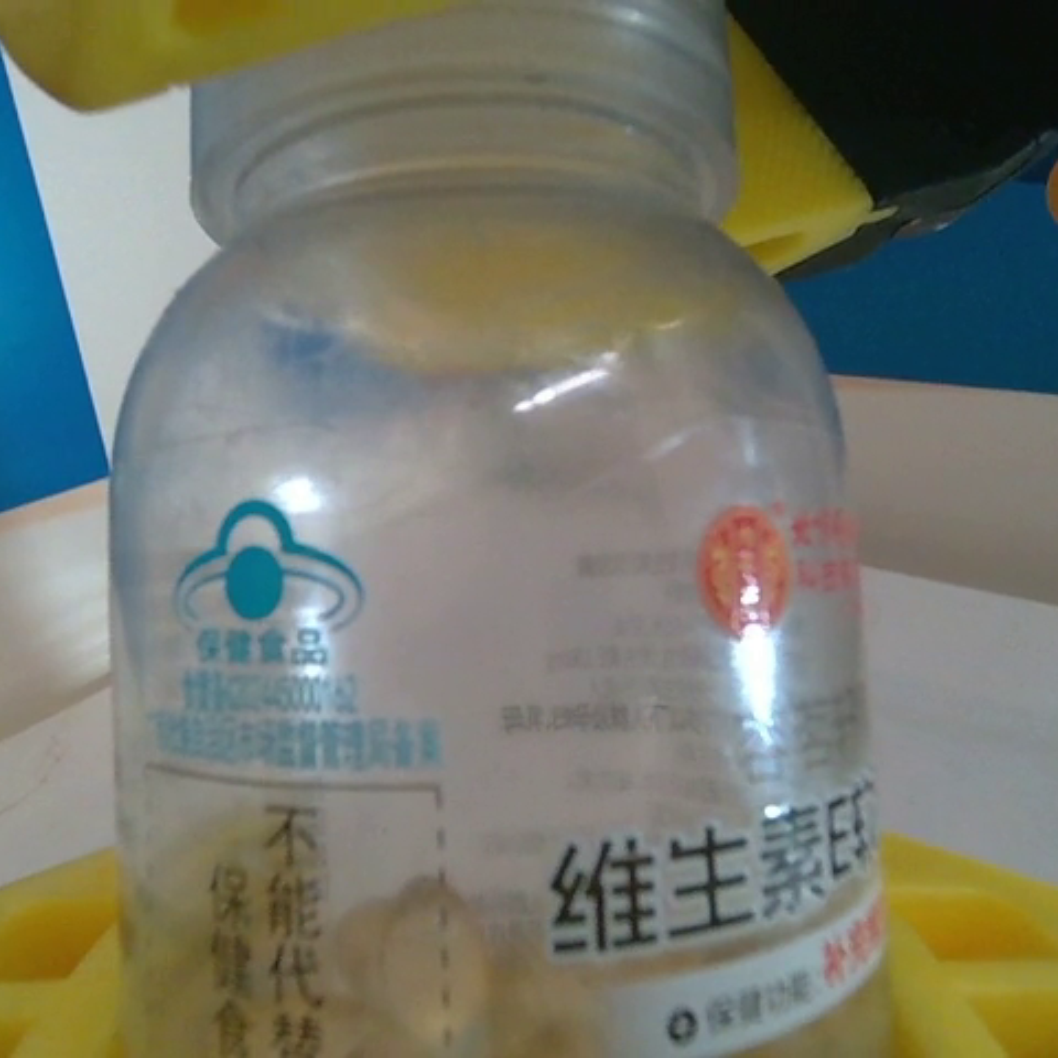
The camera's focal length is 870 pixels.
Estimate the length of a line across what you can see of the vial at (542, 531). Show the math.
Actual span ≈ 5.1 cm
Edge pixels: (112, 544), (853, 523)
Span in the image = √((853 − 112)² + (544 − 523)²) = 741 px
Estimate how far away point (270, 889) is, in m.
0.050
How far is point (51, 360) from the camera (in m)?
0.517
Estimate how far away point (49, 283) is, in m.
0.509
